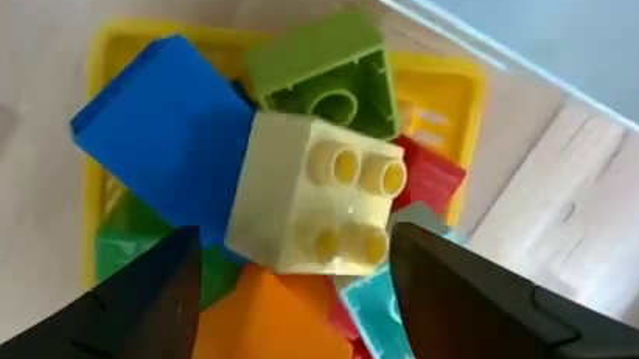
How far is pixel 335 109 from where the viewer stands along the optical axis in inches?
5.04

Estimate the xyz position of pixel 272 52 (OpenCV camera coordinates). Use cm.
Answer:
(-1.1, -3.1, 12.0)

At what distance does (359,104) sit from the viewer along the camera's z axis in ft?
0.427

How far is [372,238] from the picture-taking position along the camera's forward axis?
115mm

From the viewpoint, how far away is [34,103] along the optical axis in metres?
0.172

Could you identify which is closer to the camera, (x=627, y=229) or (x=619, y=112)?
(x=619, y=112)

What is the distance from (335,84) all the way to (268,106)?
17 millimetres

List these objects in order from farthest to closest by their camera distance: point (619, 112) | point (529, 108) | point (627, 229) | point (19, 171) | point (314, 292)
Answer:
point (627, 229) → point (529, 108) → point (19, 171) → point (619, 112) → point (314, 292)

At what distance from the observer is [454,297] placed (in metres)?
0.083

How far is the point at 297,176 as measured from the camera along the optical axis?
10.3 centimetres

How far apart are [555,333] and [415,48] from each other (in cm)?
15.8

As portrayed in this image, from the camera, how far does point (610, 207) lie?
262 mm

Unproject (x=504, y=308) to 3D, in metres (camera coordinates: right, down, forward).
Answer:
(0.024, 0.017, 0.071)

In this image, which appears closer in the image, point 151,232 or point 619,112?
point 151,232

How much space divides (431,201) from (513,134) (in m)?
0.108

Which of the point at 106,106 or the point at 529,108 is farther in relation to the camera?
the point at 529,108

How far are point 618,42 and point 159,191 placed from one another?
0.537 ft

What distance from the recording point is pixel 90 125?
9.7cm

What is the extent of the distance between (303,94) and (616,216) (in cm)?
21.0

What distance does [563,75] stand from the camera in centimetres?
19.5

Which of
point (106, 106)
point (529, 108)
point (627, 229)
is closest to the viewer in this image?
point (106, 106)

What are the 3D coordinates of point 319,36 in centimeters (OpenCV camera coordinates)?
(0.0, -3.4, 12.0)

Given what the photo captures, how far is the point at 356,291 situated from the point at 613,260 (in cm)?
19.9
